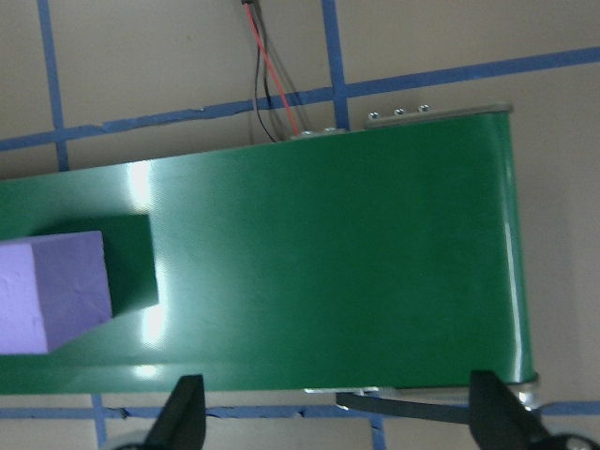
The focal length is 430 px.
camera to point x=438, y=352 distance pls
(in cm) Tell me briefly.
Close to 24.8 centimetres.
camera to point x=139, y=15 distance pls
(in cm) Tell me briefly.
Close to 34.3 centimetres.
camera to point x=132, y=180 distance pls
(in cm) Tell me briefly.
Close to 27.9 centimetres.
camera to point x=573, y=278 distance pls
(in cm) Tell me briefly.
Close to 29.5 centimetres.
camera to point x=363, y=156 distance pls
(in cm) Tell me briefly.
Close to 25.0 centimetres.
